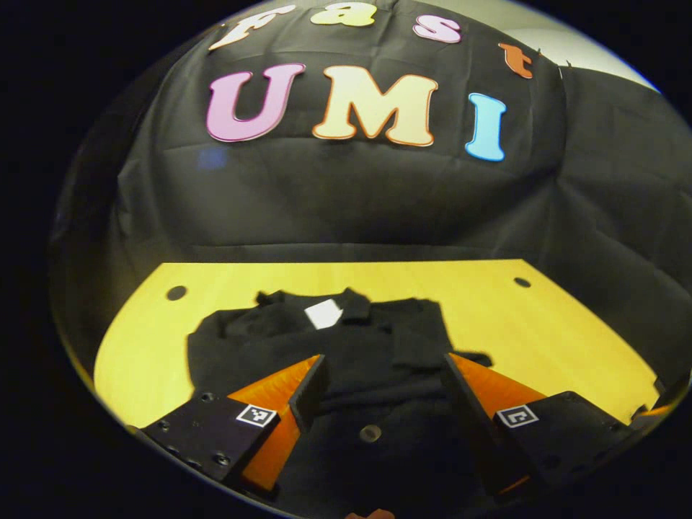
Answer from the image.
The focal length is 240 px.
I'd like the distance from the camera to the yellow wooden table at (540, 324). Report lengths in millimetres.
286
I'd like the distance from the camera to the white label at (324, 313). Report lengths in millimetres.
346
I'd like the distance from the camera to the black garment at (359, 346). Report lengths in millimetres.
277
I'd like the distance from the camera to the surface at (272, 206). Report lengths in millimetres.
571
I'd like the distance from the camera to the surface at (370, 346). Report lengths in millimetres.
276
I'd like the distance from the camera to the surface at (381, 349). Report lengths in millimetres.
270
